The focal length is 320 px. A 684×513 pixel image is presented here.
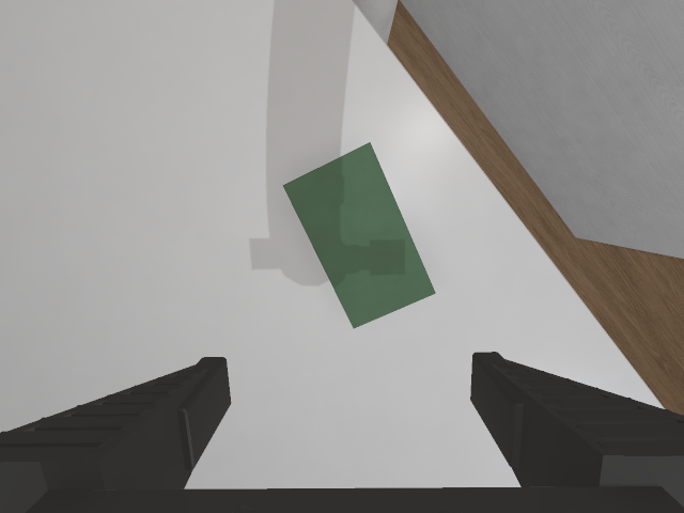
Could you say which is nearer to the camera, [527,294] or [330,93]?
[330,93]

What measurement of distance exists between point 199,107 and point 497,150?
95.5 centimetres

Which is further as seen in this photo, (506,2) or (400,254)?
(506,2)

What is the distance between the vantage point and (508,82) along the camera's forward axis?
0.813 metres

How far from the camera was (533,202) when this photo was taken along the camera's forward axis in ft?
3.500

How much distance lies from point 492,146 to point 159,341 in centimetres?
106.2

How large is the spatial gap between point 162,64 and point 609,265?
1375mm

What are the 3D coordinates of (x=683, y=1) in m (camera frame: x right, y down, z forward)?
(0.443, -0.330, 0.412)

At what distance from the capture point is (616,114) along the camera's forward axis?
61.5cm

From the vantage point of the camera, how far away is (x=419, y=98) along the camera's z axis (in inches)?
14.96

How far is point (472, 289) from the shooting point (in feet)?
1.391

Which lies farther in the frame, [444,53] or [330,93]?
[444,53]

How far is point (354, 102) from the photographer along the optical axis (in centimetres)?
38.3

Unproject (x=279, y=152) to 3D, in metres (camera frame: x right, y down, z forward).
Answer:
(-0.078, -0.130, 0.396)

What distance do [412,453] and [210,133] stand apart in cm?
52.8

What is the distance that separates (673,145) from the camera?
561 mm

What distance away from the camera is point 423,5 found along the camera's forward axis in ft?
2.892
